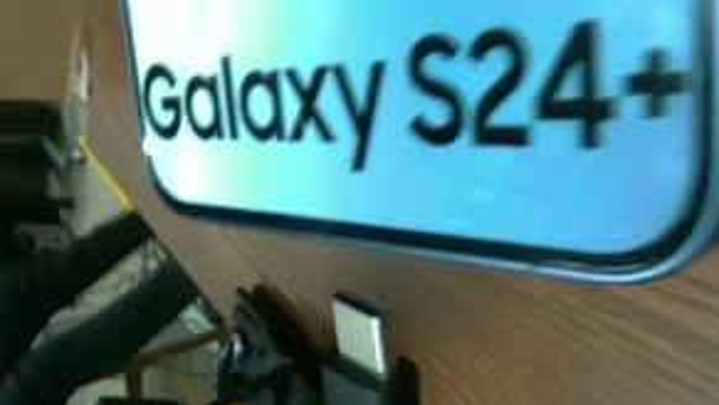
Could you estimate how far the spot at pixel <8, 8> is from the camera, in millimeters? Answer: 804 mm.
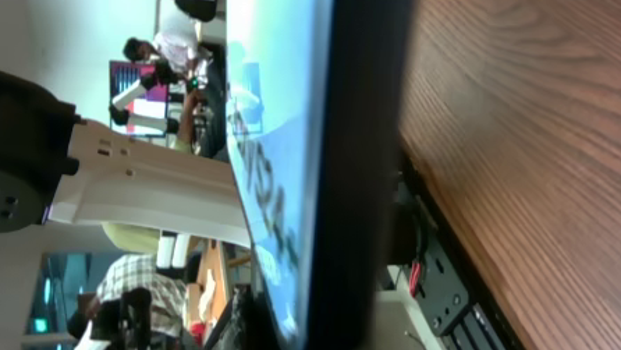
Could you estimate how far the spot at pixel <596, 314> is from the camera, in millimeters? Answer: 317 mm.
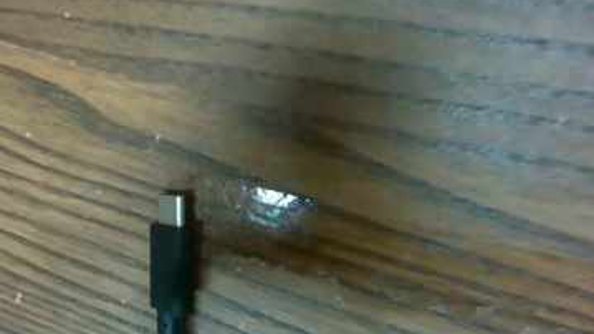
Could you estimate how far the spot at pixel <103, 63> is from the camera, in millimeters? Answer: 124 mm.
